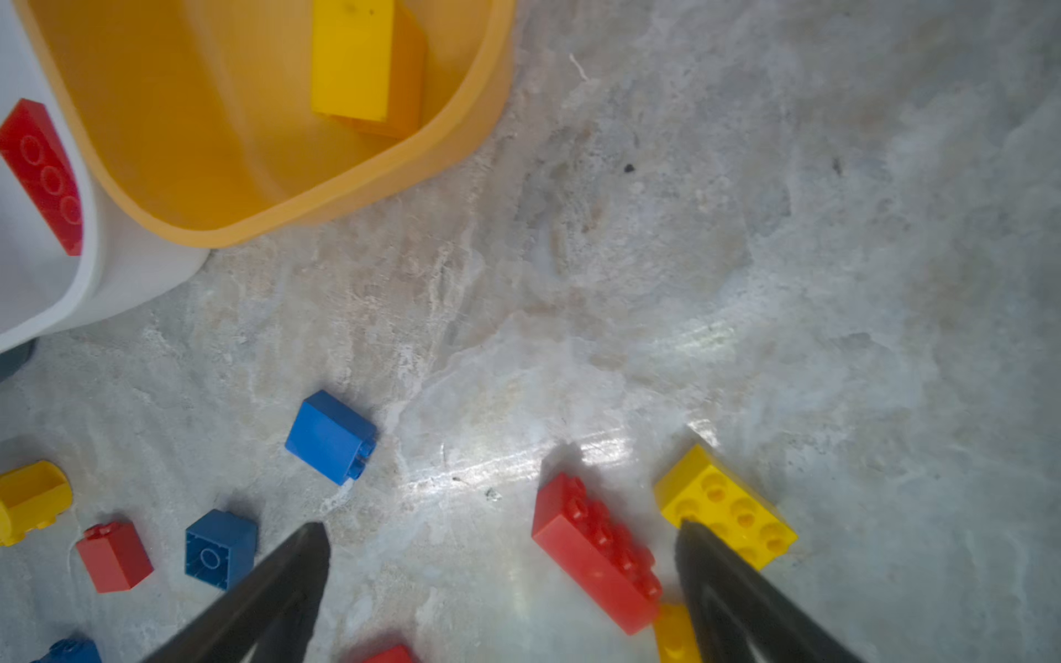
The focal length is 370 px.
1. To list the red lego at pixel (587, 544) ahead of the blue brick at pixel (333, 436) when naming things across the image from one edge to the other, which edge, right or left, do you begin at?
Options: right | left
right
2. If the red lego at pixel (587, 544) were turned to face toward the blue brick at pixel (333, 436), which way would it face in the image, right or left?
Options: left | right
left
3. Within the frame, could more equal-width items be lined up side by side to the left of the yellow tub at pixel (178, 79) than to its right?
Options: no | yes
no
